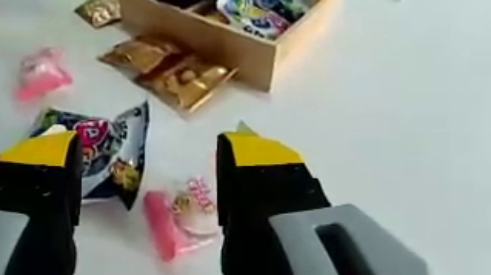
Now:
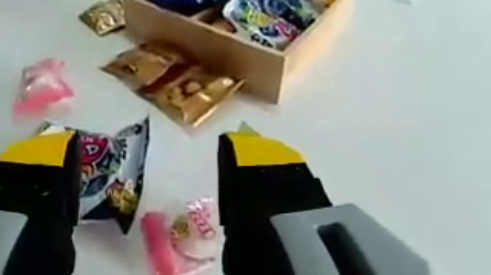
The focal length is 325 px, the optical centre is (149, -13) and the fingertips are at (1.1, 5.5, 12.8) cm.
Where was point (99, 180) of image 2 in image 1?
[101, 160]
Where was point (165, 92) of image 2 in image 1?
[162, 80]
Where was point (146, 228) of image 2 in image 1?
[148, 206]
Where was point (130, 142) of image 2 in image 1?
[130, 123]
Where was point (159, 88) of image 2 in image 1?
[156, 76]
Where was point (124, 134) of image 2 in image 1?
[124, 117]
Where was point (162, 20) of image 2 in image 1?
[158, 13]
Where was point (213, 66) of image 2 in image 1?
[207, 56]
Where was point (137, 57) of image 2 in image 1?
[134, 48]
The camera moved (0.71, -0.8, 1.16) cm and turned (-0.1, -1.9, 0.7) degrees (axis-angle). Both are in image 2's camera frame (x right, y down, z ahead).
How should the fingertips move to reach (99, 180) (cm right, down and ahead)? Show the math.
Match in image 1: (101, 160)
Lens distortion: too large to triangulate
Depth ≈ 15.5 cm
Right of the camera ≈ -2.8 cm
Down from the camera ≈ 10.7 cm
From the fingertips = (right, down, depth) - fingertips = (-2.8, 10.7, 15.5) - (1.1, 5.5, 12.8) = (-3.9, 5.2, 2.7) cm
Between the fingers? no
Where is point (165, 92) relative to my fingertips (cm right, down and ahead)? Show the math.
Match in image 1: (162, 80)
Lens distortion: too large to triangulate
Depth ≈ 25.3 cm
Right of the camera ≈ 1.3 cm
Down from the camera ≈ 8.5 cm
From the fingertips = (right, down, depth) - fingertips = (1.3, 8.5, 25.3) - (1.1, 5.5, 12.8) = (0.2, 3.0, 12.5) cm
Between the fingers? no
